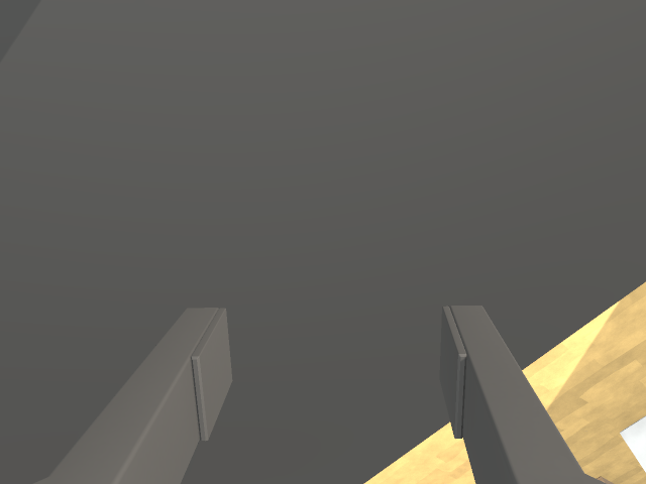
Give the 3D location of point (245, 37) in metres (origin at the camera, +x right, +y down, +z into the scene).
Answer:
(-0.029, -0.076, 0.213)

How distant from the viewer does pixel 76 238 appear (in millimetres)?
254

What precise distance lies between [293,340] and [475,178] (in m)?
0.13

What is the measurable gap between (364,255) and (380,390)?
0.380ft

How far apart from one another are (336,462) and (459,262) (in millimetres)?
189

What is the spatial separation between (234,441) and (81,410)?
0.10 m

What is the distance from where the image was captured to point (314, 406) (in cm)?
35.9

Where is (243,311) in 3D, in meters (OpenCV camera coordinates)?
(-0.041, 0.036, 0.298)

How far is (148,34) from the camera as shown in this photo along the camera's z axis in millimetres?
207

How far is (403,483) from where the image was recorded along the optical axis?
1.72m

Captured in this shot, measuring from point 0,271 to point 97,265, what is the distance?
39 millimetres

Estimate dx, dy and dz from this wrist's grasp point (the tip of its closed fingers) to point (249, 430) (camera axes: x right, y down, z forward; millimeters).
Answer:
(-48, 100, 254)

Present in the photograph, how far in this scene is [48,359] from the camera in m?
0.29

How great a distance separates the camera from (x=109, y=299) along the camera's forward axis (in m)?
0.28

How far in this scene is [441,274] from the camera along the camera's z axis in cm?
30.7

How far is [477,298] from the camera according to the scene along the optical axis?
324 millimetres

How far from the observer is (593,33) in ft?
0.77

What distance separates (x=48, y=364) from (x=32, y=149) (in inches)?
4.89

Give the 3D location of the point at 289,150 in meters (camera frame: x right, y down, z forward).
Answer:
(-0.014, -0.039, 0.244)
